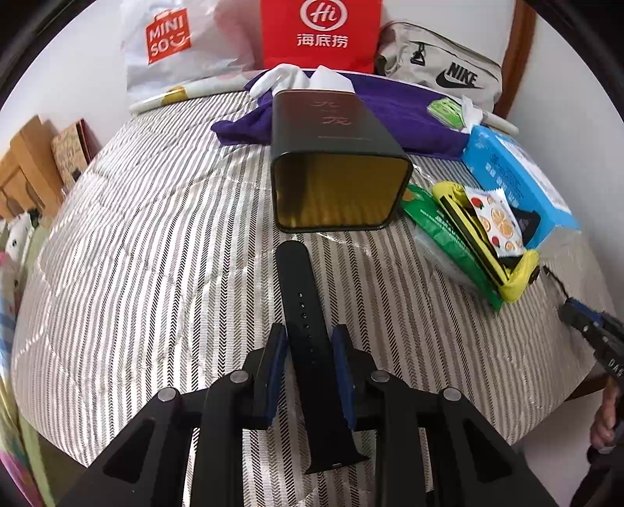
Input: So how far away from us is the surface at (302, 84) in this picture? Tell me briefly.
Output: Looks like 23 cm.
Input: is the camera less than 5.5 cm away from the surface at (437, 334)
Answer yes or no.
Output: no
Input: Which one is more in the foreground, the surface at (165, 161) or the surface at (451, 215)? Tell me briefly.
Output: Should be the surface at (451, 215).
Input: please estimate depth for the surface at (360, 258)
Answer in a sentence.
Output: It's about 15 cm away.
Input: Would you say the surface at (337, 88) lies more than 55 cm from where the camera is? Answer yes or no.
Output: no
